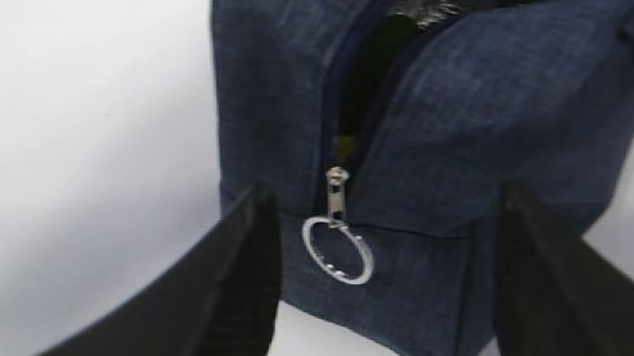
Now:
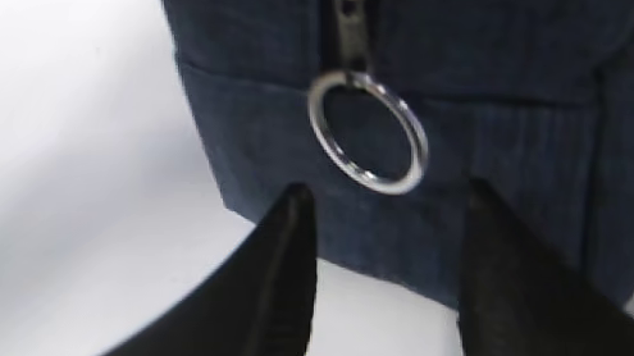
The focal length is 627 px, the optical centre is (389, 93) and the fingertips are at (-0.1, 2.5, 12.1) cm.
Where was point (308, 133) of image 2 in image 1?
[299, 240]
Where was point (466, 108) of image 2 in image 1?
[397, 234]
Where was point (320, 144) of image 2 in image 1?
[307, 248]
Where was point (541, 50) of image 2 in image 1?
[437, 215]
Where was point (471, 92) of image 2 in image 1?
[400, 229]
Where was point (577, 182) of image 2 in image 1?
[458, 276]
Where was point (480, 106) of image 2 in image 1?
[405, 235]
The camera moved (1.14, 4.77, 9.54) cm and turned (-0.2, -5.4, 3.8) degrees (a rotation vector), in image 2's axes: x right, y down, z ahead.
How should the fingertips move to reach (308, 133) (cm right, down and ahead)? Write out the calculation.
In image 1: (299, 240)
Lens distortion: small
Corrected for the turn = (299, 240) rotated by (0.2, 5.4, -3.8) degrees = (368, 240)
Parallax in y = 240 - 133 = 107 px
Pixels from centre = 240 - 93 = 147 px
Depth = (focal length * move down - pixels from centre * move ahead) / parallax = (627 * 4.77 - 147 * 9.54) / 107 = (2990.79 - 1402.38) / 107 = 1588.41 / 107 = 14.8 cm
Right of the camera = (x - centre x) * depth / focal length = (308 - 389) * 14.8 / 627 = -1.9 cm
Down from the camera = (y - centre y) * depth / focal length = (133 - 93) * 14.8 / 627 = 0.9 cm
Offset = (right, down, depth) - fingertips = (-1.9, 0.9, 14.8) - (-0.1, 2.5, 12.1) = (-1.8, -1.6, 2.7) cm
Between the fingers? no
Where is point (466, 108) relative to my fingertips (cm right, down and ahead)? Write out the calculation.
In image 1: (397, 234)
Lens distortion: small
Corrected for the turn = (397, 234) rotated by (0.2, 5.4, -3.8) degrees = (466, 230)
Parallax in y = 230 - 108 = 122 px
Pixels from centre = 230 - 93 = 137 px
Depth = (focal length * move down - pixels from centre * move ahead) / parallax = (627 * 4.77 - 137 * 9.54) / 122 = (2990.79 - 1306.98) / 122 = 1683.81 / 122 = 13.8 cm
Right of the camera = (x - centre x) * depth / focal length = (466 - 389) * 13.8 / 627 = 1.7 cm
Down from the camera = (y - centre y) * depth / focal length = (108 - 93) * 13.8 / 627 = 0.3 cm
Offset = (right, down, depth) - fingertips = (1.7, 0.3, 13.8) - (-0.1, 2.5, 12.1) = (1.8, -2.2, 1.7) cm
Between the fingers? no
